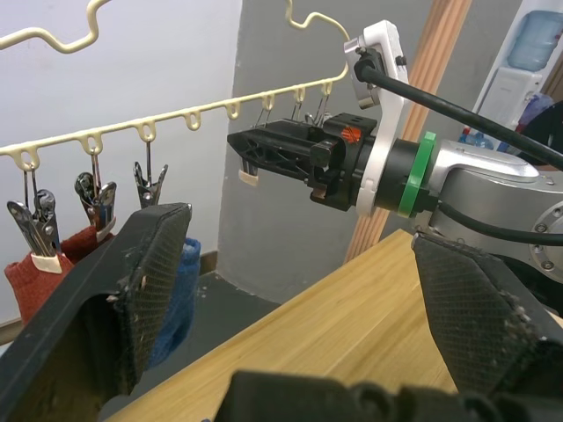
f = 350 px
1. What's the distance between pixel 96,379 and pixel 329,178 in inches?
Roughly 6.8 inches.
2. Give me the depth of pixel 493,389. Measure in inches.
Roughly 2.7 inches.
3. What's the range from the camera to pixel 96,379 in inches?
Around 2.5 inches.
4. So how far away from us is pixel 413,94 in this picture in inches?
I'd say 7.3 inches.
5. How far into the scene is pixel 539,244, counting from the camera in inches?
6.9 inches or so.
6. I'd like the distance from the camera to pixel 511,195. Measure in inches.
It's 7.2 inches away.
7. In three-dimensional space, how far apart are pixel 493,389 and pixel 511,195 in inches?
5.8 inches
